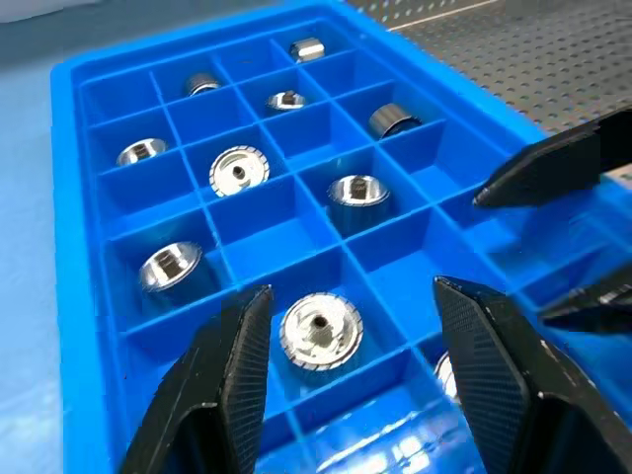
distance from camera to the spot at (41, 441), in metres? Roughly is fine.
0.17 m
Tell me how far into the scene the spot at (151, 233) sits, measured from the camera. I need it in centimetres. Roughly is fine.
20 cm
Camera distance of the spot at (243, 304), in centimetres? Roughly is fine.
9 cm
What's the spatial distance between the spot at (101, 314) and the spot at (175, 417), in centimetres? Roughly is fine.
10 cm
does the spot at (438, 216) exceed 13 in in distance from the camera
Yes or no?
no
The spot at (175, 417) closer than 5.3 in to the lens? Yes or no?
yes
